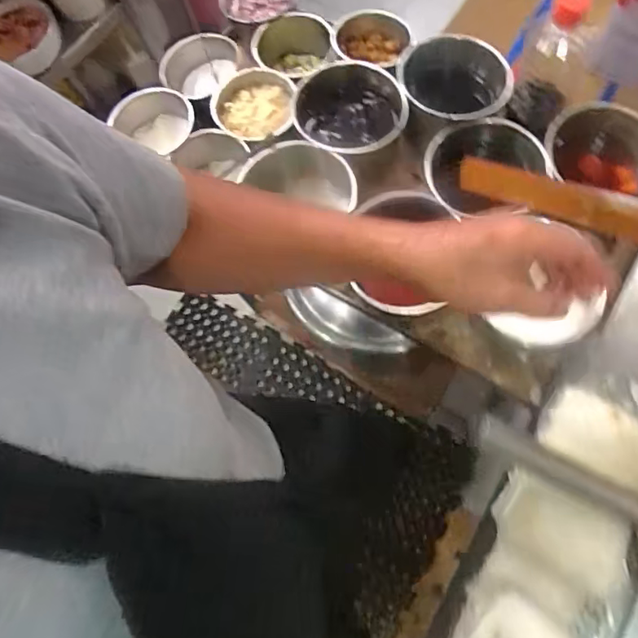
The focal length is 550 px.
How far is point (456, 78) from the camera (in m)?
0.75
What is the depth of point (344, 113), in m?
0.73
